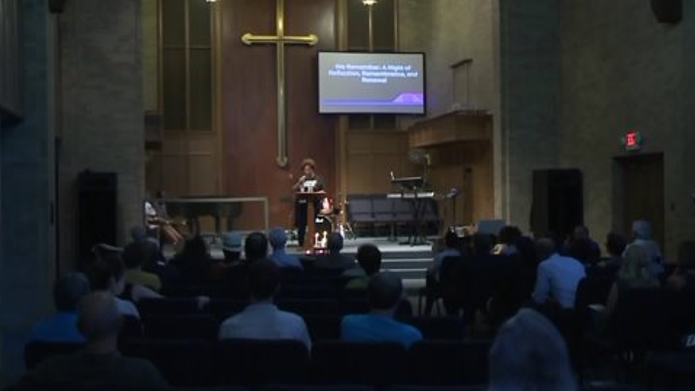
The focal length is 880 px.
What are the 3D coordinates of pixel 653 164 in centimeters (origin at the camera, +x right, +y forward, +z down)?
(437, 1277, -44)

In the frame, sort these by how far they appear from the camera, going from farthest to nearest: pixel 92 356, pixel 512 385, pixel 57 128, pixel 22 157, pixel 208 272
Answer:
1. pixel 57 128
2. pixel 22 157
3. pixel 208 272
4. pixel 92 356
5. pixel 512 385

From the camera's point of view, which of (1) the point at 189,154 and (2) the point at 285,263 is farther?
(1) the point at 189,154

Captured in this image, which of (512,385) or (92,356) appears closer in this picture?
(512,385)

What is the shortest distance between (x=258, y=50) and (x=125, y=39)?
4.73 meters

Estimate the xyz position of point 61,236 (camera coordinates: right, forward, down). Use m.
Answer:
(-4.24, 12.82, 0.60)

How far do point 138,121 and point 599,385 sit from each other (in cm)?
1151

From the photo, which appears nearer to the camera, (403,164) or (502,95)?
(502,95)

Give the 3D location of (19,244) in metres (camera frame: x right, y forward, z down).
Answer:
(-3.64, 9.57, 0.55)

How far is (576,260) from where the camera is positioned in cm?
668

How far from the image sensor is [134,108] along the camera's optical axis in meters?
13.4

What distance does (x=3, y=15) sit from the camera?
8.74 m

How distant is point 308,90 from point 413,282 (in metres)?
7.25

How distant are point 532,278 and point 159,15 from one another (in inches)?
475

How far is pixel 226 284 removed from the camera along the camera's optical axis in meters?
6.56

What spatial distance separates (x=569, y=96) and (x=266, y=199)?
569 cm

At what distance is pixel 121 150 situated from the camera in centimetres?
1330

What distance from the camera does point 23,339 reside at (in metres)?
9.24

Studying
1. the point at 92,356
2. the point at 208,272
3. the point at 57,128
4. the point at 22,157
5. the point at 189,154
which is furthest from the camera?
the point at 189,154

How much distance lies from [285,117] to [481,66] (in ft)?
14.4

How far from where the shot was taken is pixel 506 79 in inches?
558

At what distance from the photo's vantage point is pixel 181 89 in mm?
17502

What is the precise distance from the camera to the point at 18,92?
374 inches
